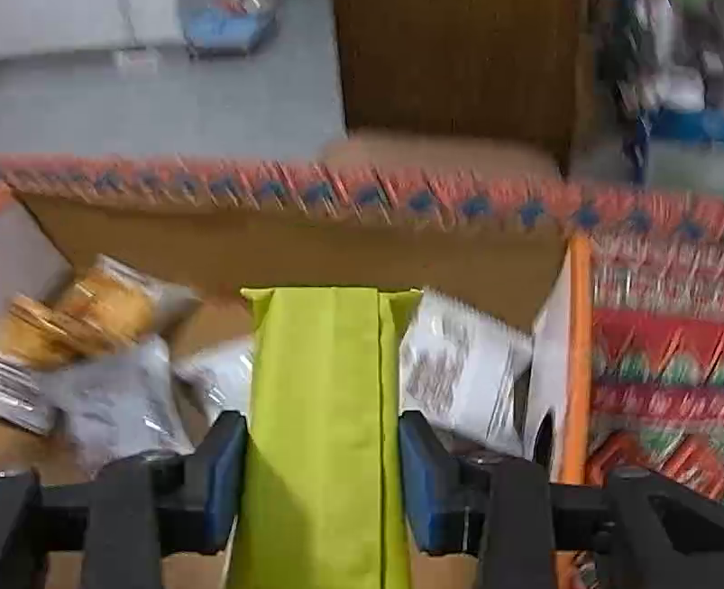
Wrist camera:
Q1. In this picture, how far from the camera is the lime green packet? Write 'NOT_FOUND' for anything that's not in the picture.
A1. 5.3 in from the camera.

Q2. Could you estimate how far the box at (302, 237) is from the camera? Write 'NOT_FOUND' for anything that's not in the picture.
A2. Approximately 12.9 in.

